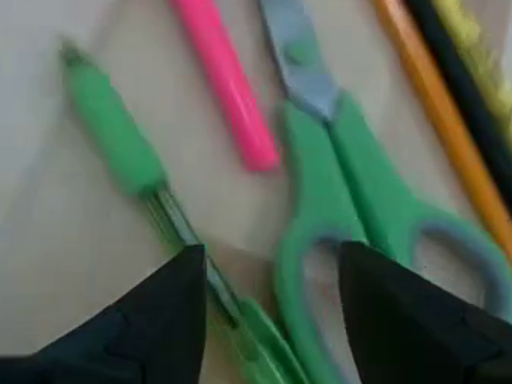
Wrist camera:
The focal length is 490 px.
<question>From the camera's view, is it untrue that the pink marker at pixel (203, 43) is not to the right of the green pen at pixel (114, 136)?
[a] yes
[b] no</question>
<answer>[a]</answer>
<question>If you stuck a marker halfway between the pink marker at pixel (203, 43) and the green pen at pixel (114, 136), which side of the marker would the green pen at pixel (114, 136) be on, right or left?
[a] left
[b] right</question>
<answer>[a]</answer>
